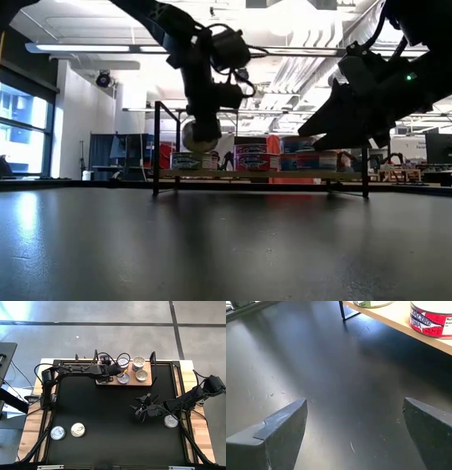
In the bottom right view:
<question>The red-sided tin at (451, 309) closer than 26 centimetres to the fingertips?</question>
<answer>yes</answer>
